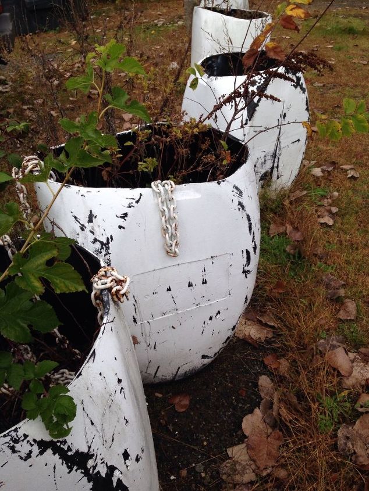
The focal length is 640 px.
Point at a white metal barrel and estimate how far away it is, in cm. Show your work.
Pixel: (160, 280)
Edges: (119, 135), (230, 336)
Size in the image = sqrt((230 - 119)**2 + (336 - 135)**2) = 230 px
Physical size ~ 67.9 cm
Depth = focal length * physical size / size in the image = 640 * 67.9 / 230 = 188.9 cm
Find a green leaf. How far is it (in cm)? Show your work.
Pixel: (41, 270)
Edges: (13, 260), (84, 285)
Size in the image = sqrt((84 - 13)**2 + (285 - 260)**2) = 75 px
Physical size ~ 15.7 cm
Depth = focal length * physical size / size in the image = 640 * 15.7 / 75 = 134.0 cm
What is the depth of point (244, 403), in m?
2.173
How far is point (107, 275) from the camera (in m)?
1.518
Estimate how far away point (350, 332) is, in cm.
241.3
